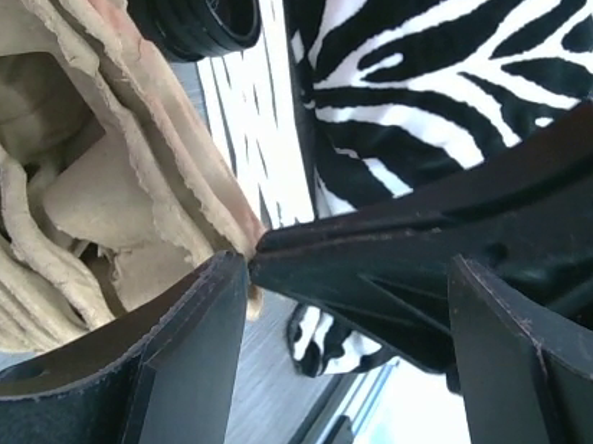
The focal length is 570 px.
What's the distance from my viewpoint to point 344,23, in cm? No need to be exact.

Estimated at 53 cm.

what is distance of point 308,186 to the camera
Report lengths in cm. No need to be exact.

That's 58 cm.

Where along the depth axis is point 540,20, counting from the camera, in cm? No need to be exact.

It's 51 cm away.

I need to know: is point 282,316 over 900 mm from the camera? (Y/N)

N

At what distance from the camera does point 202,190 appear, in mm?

173 mm.

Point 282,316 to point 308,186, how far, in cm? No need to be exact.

approx 13 cm

